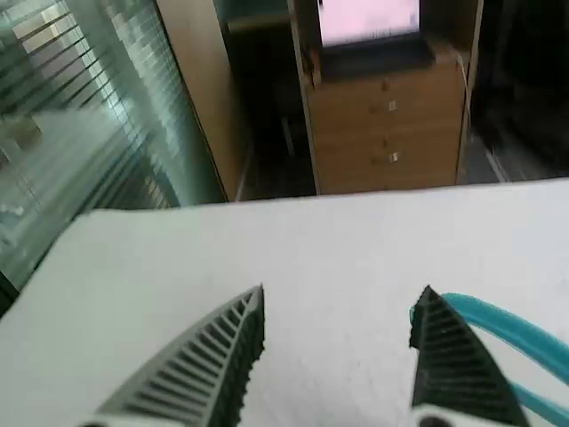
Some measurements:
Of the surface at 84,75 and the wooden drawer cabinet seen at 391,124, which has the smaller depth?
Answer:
The surface at 84,75.
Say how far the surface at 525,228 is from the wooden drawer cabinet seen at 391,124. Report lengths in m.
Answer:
About 0.841 meters.
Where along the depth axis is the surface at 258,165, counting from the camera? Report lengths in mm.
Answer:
About 1729 millimeters.
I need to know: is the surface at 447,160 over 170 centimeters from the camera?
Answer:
No.
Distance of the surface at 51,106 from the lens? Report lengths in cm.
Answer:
About 69.3 centimeters.
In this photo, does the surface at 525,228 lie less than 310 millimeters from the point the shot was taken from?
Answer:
No.
